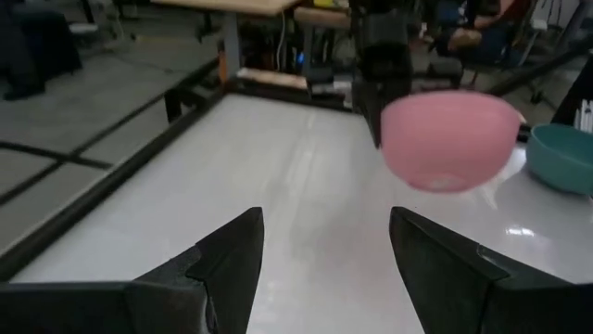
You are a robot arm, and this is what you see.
The fingertips would draw level with the pink bowl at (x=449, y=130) after a forward move of 18 cm.
The TCP must translate sideways to align with the pink bowl, by 13 cm right.
